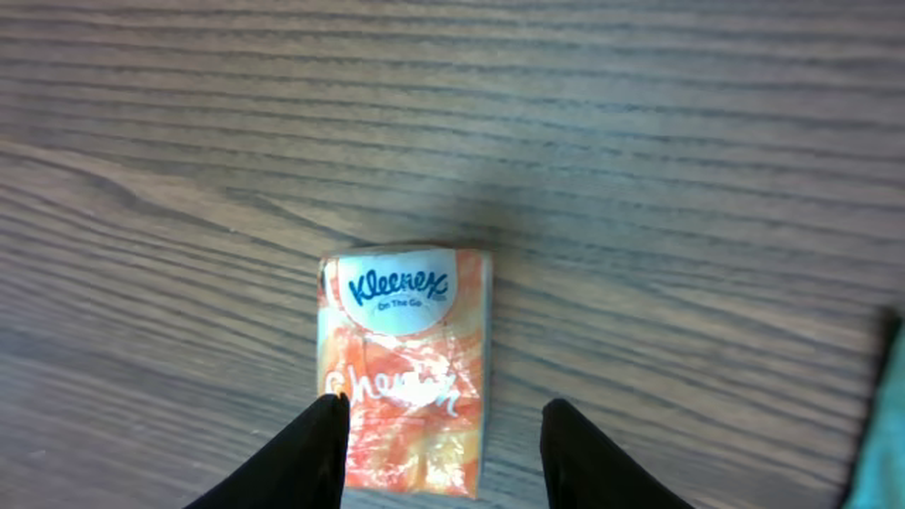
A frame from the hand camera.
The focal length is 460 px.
- Measure how far the orange Kleenex tissue pack seen at (403, 296) is from the gripper's fingertips. In centimeters, please. No need to be exact. Just the number.
= 5
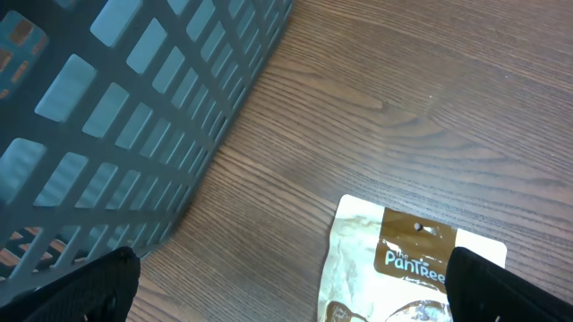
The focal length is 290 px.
- Measure how far the brown-and-cream Pantree snack pouch seen at (390, 247) is from the gripper's fingertips. In centimeters, please. No need to be exact. Just the number.
= 20
